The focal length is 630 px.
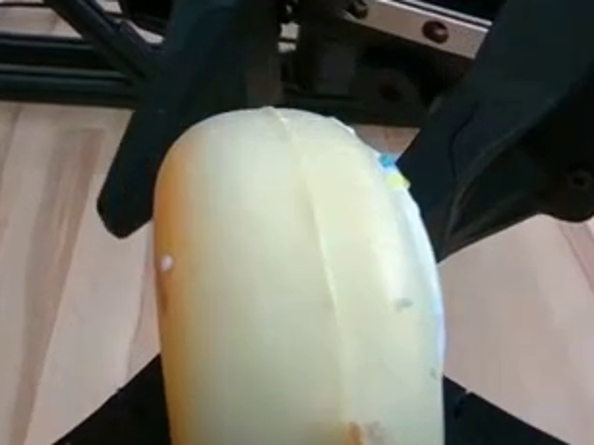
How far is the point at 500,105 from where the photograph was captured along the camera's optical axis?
117mm

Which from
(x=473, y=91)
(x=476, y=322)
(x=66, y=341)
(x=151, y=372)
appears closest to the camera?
(x=151, y=372)

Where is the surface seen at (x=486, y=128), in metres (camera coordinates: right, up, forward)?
(0.033, 0.017, 0.116)

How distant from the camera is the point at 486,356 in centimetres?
37.0

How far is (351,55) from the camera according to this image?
16.7 cm

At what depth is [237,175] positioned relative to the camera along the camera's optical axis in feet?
0.219

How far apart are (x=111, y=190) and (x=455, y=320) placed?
0.986 feet

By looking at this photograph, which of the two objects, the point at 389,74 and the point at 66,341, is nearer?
the point at 389,74

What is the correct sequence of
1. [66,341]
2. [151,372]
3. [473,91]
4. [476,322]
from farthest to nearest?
[476,322], [66,341], [473,91], [151,372]

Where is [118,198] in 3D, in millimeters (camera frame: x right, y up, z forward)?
(-36, 5, 123)

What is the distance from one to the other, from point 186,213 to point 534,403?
33.4 cm

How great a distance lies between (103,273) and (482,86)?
29.9 cm

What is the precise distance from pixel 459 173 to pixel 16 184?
37.4 cm

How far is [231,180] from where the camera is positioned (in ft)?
0.218

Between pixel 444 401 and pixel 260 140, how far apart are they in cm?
3.6

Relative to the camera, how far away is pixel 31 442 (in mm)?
289

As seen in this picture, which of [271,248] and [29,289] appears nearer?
[271,248]

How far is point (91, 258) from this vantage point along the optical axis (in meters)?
0.378

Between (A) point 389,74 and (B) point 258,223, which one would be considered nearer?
(B) point 258,223

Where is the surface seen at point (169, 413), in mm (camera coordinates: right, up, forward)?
(-13, -20, 65)

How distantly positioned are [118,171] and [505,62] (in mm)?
75

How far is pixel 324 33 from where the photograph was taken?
0.540 feet

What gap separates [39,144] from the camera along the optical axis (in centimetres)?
45.0
